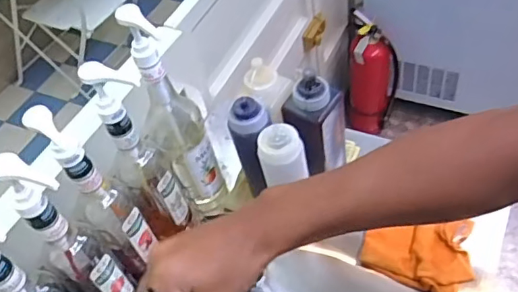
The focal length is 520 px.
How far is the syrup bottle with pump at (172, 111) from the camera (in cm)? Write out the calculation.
Edges: (115, 12), (225, 211)
True span ≈ 34.4 cm
Apparent span = √((225 − 115)² + (211 − 12)²) = 227 px
Depth = focal length × true span ÷ apparent span = 520 × 34.4 ÷ 227 = 78.8 cm
